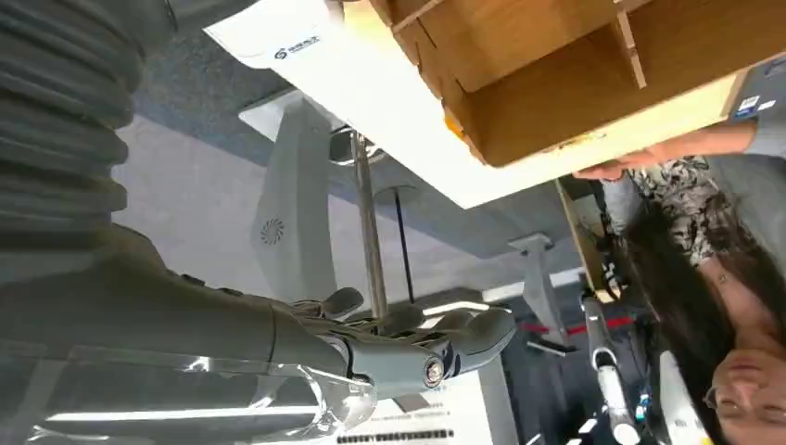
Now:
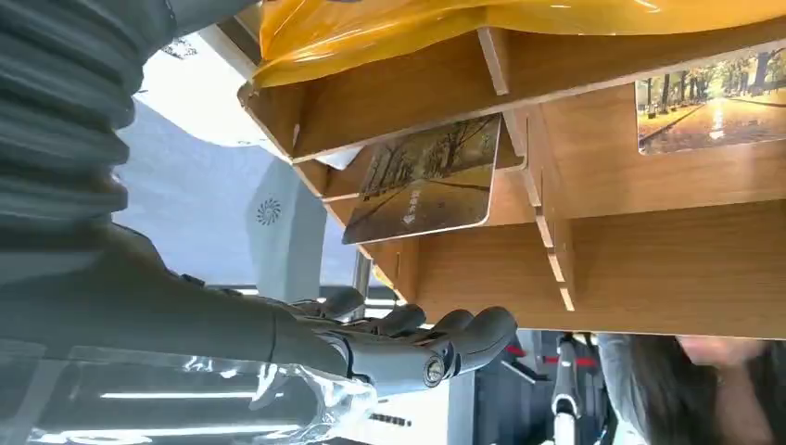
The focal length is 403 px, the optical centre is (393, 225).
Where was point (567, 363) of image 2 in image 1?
[595, 317]
